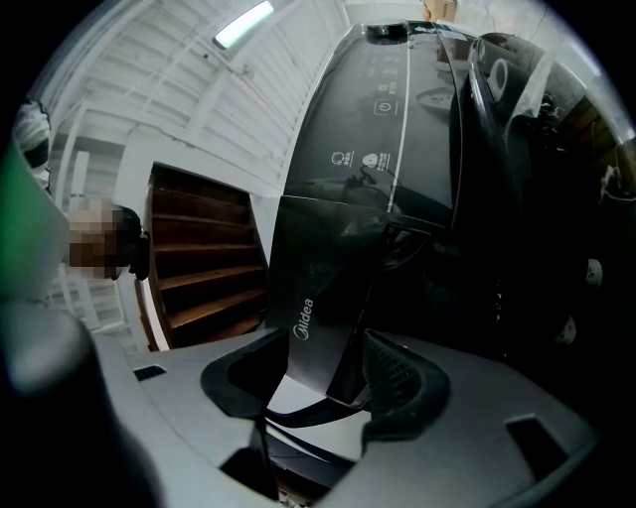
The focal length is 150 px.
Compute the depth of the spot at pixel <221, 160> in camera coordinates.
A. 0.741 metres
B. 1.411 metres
B

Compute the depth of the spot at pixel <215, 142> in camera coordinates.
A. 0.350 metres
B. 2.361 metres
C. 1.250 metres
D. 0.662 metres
C

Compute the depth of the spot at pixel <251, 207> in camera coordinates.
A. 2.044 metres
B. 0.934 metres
A

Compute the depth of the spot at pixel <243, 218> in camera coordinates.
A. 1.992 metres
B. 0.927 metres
A

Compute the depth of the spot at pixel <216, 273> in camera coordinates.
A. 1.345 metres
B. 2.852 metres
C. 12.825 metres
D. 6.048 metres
A

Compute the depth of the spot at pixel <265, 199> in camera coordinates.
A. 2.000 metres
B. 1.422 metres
A

